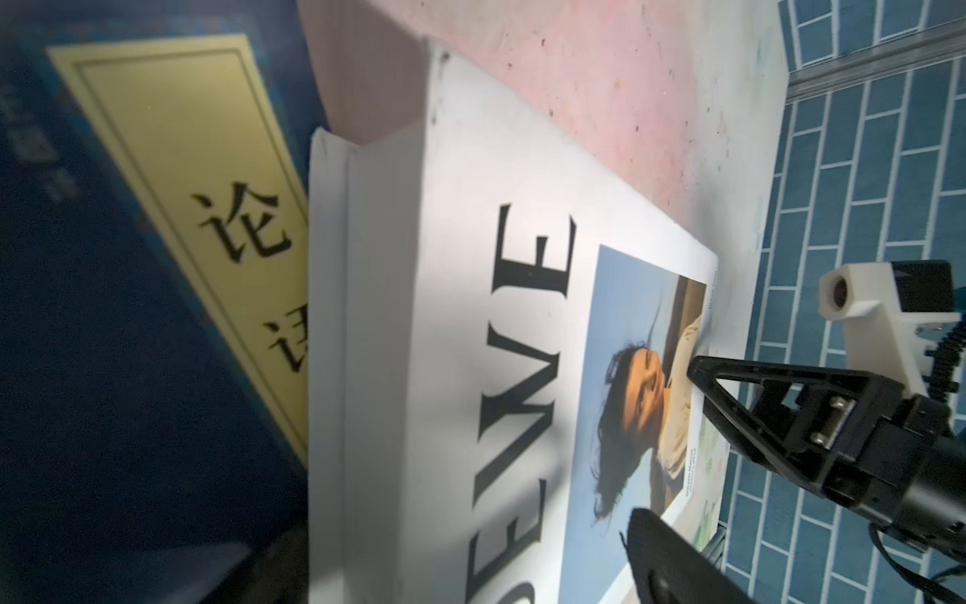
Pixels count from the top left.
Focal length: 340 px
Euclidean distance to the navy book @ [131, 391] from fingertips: 8.1 cm
